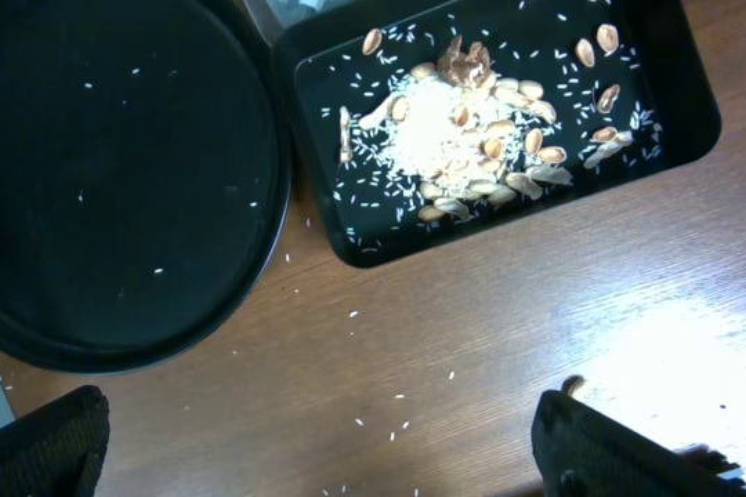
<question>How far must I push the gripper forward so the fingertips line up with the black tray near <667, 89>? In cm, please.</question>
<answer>Something like 26.5 centimeters.</answer>
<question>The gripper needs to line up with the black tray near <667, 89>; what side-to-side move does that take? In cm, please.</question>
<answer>24.8 centimeters right, more or less.</answer>
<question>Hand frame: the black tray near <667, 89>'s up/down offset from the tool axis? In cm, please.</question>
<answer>Nudge it 4.3 centimeters up.</answer>
